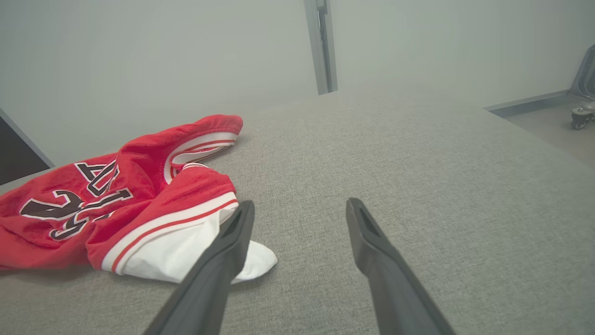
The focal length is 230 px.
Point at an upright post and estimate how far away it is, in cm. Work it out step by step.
Position in the image: (320, 46)
Endpoints: (311, 47), (333, 45)
Size in pixels = √((333 - 311)² + (47 - 45)²) = 22 px
Physical size ≈ 6.5 cm
Depth = focal length × physical size / size in pixels = 230 × 6.5 / 22 = 68.0 cm
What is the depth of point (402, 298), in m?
0.062
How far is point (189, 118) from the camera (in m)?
0.735
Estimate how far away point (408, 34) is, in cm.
66.5
